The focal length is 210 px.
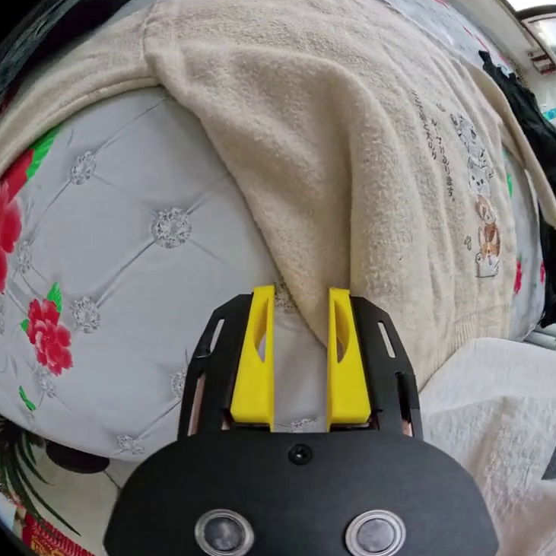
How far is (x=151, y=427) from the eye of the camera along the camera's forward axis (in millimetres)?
157

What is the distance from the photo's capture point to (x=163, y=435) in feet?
0.522

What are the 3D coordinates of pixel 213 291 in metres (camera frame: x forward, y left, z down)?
(0.170, 0.053, 0.010)

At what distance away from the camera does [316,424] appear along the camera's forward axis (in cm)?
18.9

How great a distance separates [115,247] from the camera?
0.153m

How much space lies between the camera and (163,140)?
6.03 inches

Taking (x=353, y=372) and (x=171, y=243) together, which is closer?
(x=353, y=372)

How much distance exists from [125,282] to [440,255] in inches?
12.21

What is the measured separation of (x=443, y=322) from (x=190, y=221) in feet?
0.918

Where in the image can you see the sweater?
(363,145)

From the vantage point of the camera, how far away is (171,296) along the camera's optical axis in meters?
0.164

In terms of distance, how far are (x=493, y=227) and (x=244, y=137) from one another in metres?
0.361

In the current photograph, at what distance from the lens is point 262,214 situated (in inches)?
6.57

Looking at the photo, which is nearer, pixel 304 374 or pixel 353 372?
pixel 353 372

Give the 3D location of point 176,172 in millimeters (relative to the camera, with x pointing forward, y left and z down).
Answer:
(158, 87, -88)

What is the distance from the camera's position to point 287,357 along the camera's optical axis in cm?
18.2

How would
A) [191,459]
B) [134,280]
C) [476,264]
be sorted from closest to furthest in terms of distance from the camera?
[191,459], [134,280], [476,264]

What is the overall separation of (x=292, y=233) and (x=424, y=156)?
0.182 m
